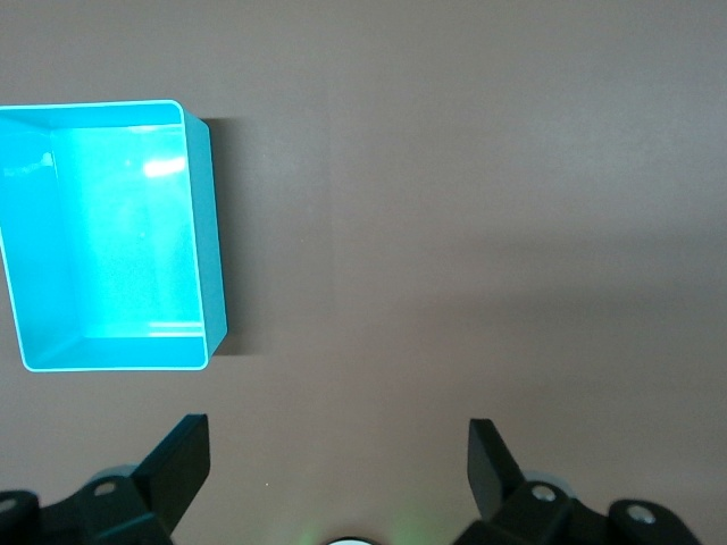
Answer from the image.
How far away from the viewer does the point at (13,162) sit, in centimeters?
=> 54.0 centimeters
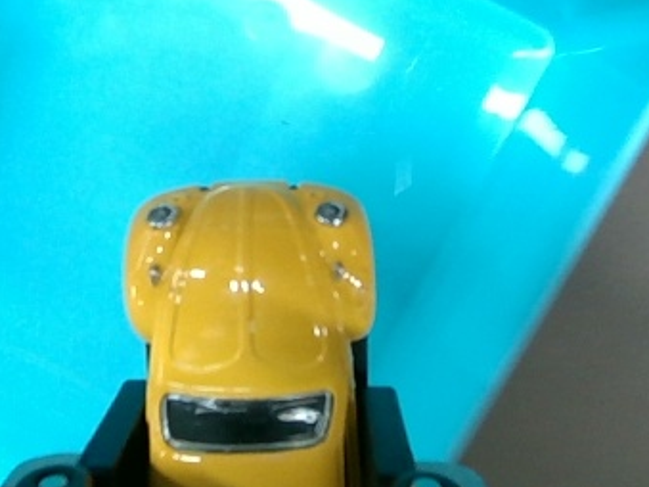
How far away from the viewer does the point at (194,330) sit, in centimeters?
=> 13.2 centimeters
